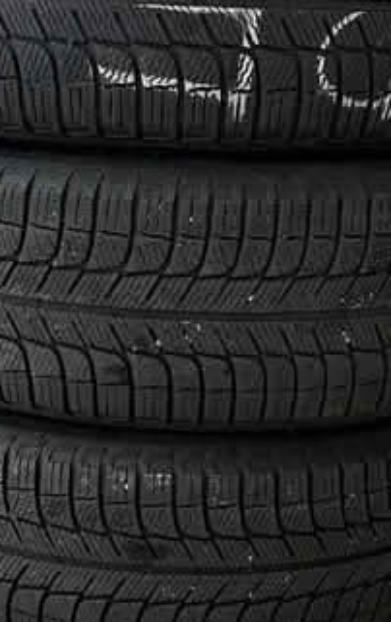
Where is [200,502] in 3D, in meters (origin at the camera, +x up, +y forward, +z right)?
(-0.26, 1.51, 0.01)

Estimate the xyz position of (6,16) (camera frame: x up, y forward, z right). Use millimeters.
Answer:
(368, 1421, -236)

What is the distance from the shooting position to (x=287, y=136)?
4.69ft

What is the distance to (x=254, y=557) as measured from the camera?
1.55 m

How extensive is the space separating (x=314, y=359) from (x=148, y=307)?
229 millimetres

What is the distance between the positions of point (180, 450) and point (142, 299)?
22 cm

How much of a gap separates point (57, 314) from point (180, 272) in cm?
17

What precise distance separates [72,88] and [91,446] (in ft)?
1.56

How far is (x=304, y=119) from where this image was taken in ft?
4.66

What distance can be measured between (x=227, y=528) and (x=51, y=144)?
0.56m

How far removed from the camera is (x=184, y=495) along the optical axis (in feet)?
4.95

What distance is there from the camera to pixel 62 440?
154 cm

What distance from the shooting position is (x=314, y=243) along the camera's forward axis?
4.75 ft

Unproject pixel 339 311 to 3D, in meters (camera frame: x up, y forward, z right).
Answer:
(0.00, 1.48, 0.19)

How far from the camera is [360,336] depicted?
150cm

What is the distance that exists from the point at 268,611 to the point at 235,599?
5 centimetres

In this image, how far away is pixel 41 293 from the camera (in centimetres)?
147

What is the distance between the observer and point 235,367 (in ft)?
4.80
